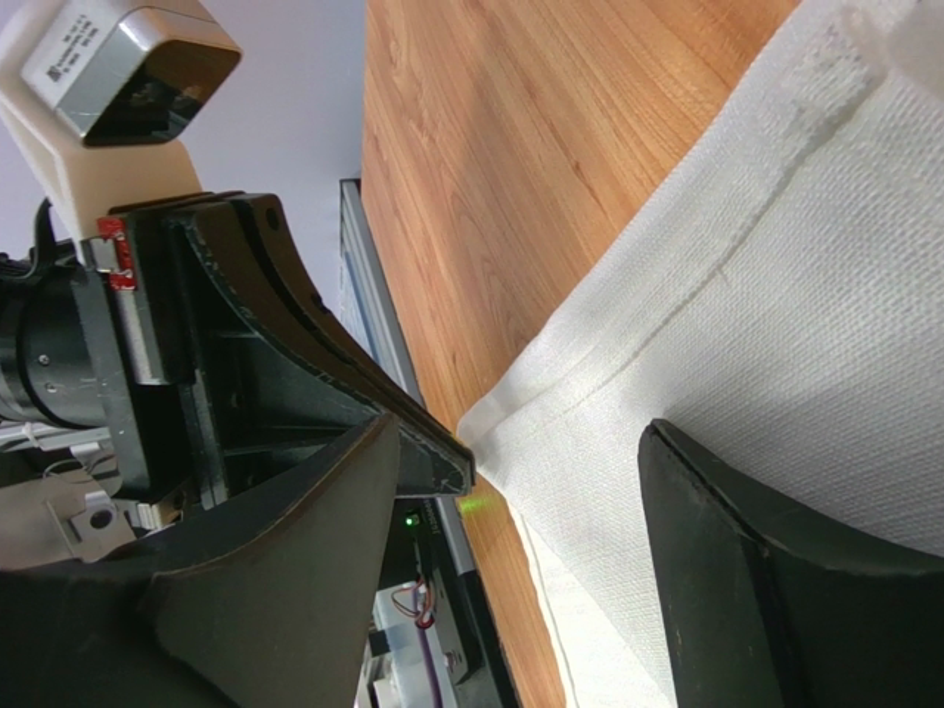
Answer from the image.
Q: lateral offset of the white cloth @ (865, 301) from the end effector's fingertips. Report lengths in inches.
Right: 2.1 inches
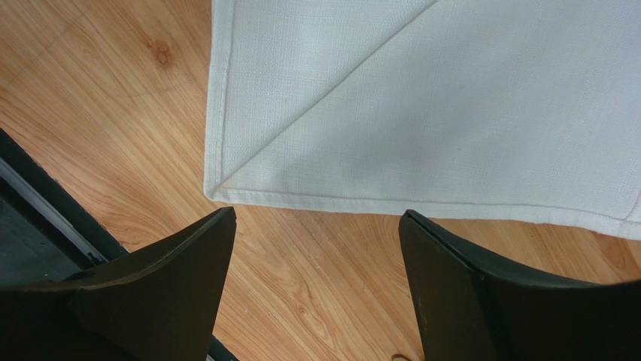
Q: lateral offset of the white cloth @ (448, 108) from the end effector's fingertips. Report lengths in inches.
Right: 2.8 inches
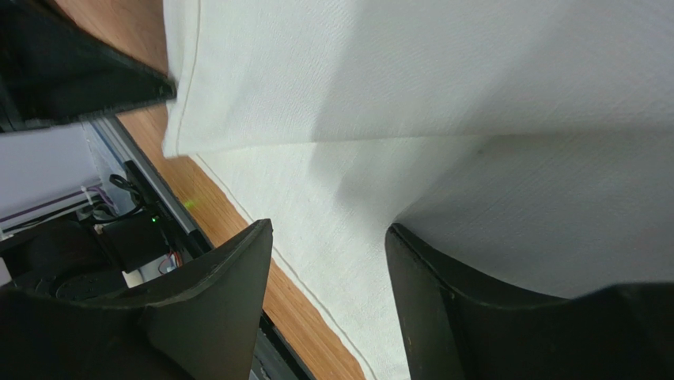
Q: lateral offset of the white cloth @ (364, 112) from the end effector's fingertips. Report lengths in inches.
Right: 0.5 inches
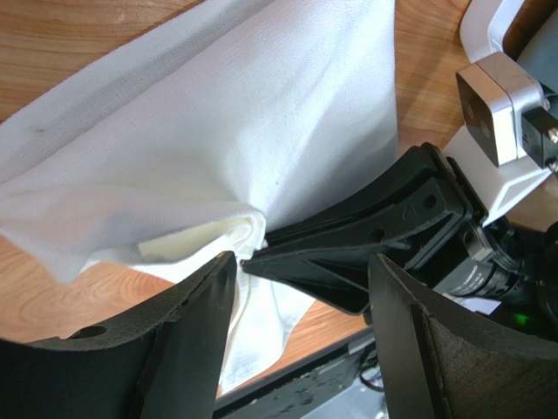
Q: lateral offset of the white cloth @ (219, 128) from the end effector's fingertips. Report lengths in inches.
Left: 1.5 inches
